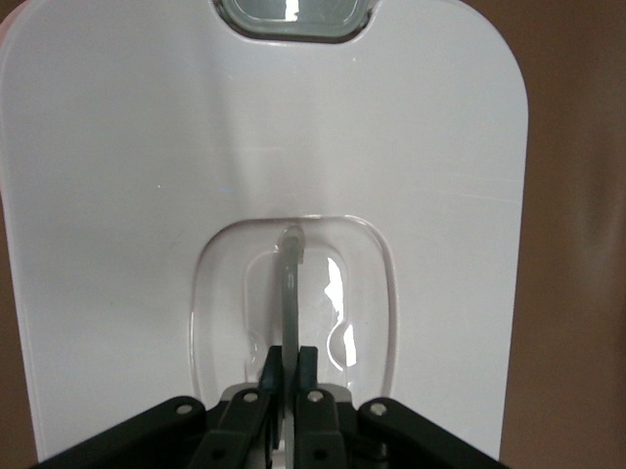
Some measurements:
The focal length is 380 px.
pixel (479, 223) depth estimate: 22.1 cm.
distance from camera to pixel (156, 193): 19.1 cm.
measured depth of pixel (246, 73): 18.6 cm.
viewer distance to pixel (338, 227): 21.1 cm.
